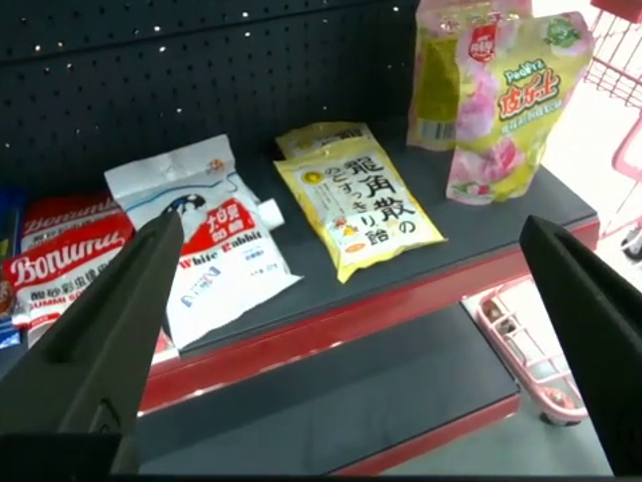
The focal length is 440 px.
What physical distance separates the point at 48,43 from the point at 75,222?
0.184 metres

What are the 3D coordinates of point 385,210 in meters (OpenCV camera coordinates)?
(0.073, -0.033, 0.494)

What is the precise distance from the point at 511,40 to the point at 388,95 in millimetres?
208

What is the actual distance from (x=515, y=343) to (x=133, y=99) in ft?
2.451

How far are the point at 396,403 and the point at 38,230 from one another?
0.596 m

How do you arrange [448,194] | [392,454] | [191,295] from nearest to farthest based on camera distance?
[191,295] → [448,194] → [392,454]

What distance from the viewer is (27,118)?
1.562ft

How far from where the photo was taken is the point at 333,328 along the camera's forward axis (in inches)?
17.57

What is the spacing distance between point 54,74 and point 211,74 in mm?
163

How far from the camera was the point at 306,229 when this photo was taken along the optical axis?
1.623 ft

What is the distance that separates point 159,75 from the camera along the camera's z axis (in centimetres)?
50.0

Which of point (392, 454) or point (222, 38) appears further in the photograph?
point (392, 454)

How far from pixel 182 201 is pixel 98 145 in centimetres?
15.4

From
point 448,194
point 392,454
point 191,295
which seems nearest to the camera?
point 191,295

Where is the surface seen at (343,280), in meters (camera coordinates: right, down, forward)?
(0.023, 0.041, 0.451)

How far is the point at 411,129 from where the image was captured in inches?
23.50

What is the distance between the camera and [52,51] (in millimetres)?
445

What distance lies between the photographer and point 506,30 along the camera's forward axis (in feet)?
1.473

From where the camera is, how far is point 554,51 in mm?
462

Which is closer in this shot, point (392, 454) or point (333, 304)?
point (333, 304)

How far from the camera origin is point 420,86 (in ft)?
1.791

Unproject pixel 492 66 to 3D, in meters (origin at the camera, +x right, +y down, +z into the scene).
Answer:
(0.174, -0.176, 0.445)
